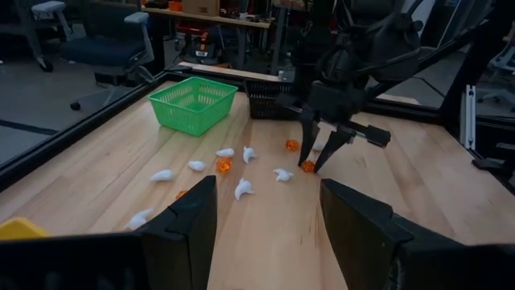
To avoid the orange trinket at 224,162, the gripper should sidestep right.
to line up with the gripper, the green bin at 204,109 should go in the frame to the right.
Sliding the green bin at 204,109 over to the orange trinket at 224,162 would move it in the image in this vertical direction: down.
